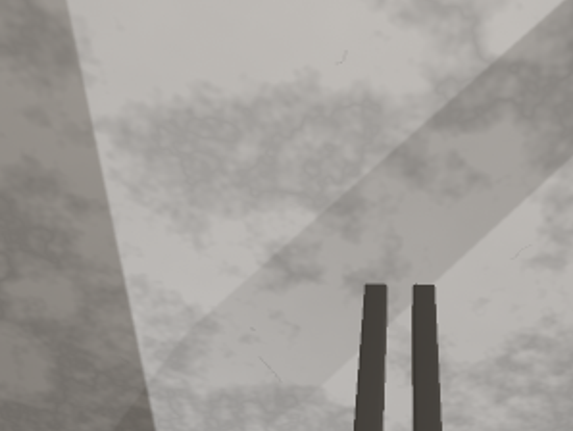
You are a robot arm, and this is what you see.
Q1. Less than 270 mm between the lens and the surface at [91, 368]? Write 1 for yes and 0 for no.
A1. 0

Q2. I'd like the distance from the camera to the surface at [8, 287]. A rough figure will do.
A2. 419 mm, roughly.

Q3. i need the depth for the surface at [495, 47]
A rough figure will do.
A3. Approximately 285 mm.

Q4. Tell me the distance from the viewpoint to the surface at [358, 4]. A rough figure will do.
A4. Around 285 mm.

Q5. How much distance lies between the surface at [358, 4] and the surface at [8, 287], point to point? A rough figure will do.
A5. That's roughly 254 mm.

